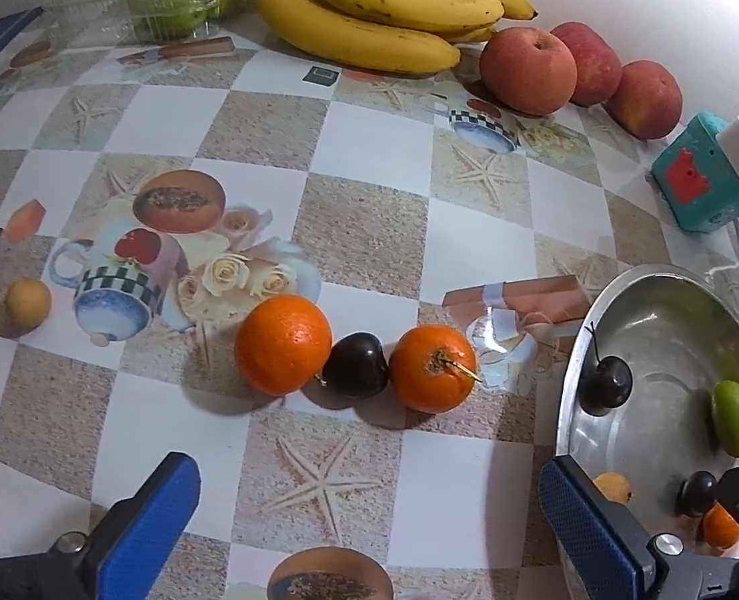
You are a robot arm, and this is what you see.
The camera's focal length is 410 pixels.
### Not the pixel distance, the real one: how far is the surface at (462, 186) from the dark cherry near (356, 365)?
About 13.2 cm

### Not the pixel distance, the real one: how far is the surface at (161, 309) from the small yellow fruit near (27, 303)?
About 7.1 cm

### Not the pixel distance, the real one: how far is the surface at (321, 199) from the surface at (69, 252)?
About 14.4 cm

